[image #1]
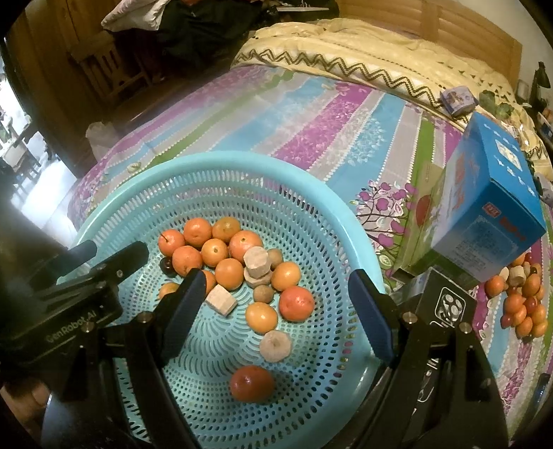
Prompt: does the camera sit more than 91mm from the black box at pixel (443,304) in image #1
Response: yes

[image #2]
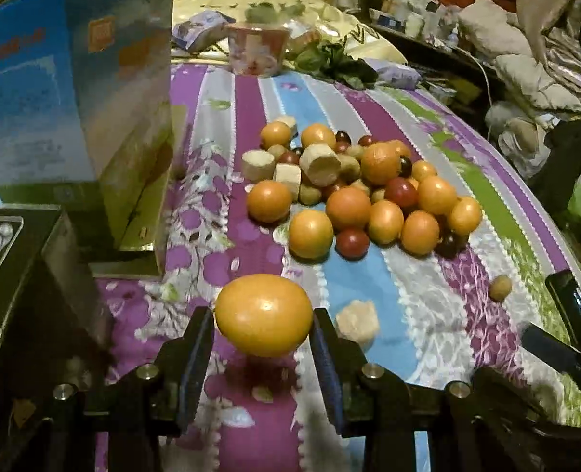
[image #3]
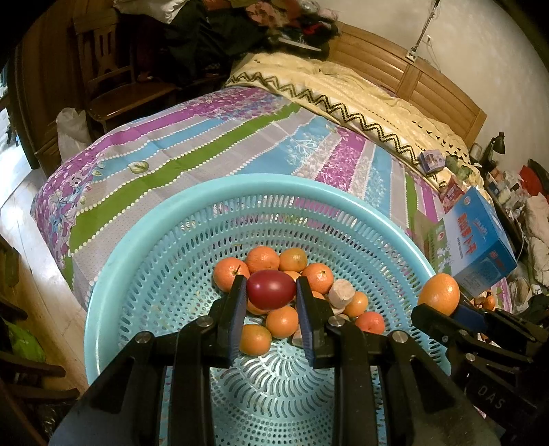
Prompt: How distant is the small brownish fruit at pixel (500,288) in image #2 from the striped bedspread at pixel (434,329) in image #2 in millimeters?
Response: 93mm

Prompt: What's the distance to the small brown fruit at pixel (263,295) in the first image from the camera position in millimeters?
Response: 244mm

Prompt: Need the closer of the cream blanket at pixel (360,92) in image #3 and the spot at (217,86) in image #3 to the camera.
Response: the cream blanket at pixel (360,92) in image #3

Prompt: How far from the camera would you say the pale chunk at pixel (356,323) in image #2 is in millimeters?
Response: 176mm

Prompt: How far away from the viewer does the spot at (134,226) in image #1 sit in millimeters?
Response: 260mm

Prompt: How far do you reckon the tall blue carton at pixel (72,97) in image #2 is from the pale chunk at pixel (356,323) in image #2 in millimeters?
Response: 196mm

